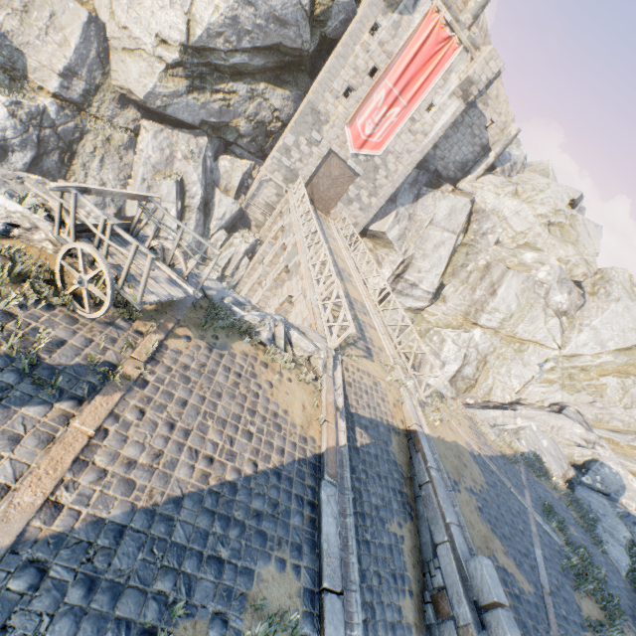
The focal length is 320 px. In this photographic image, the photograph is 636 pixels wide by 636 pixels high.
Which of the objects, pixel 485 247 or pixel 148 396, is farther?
pixel 485 247

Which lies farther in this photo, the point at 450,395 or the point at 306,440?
the point at 450,395

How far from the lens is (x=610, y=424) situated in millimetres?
19875

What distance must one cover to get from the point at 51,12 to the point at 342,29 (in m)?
16.5

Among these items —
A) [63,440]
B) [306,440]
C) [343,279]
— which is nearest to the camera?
[63,440]

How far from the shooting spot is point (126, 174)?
20312mm

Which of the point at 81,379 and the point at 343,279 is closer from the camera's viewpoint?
the point at 81,379

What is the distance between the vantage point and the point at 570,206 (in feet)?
103

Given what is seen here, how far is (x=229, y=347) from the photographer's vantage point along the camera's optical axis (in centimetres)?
707

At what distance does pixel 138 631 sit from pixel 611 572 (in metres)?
16.6

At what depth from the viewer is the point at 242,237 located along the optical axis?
24281 mm

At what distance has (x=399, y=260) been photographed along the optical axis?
2728 centimetres

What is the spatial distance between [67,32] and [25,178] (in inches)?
743

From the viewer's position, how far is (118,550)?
3520mm

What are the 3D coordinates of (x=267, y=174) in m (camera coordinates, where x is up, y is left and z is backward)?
(10.44, 3.65, -23.12)

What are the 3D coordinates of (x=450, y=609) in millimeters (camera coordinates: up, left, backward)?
(-5851, -2661, -6379)

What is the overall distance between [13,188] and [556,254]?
32.9m

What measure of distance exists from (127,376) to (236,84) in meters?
22.2

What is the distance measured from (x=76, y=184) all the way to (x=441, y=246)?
26818 millimetres

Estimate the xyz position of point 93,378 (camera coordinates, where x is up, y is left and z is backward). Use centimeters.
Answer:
(-89, 330, -468)

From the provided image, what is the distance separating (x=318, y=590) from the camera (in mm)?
4582

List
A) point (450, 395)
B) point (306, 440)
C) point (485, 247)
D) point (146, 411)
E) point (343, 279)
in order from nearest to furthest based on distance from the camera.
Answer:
1. point (146, 411)
2. point (306, 440)
3. point (343, 279)
4. point (450, 395)
5. point (485, 247)

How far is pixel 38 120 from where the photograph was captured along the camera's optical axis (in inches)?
672
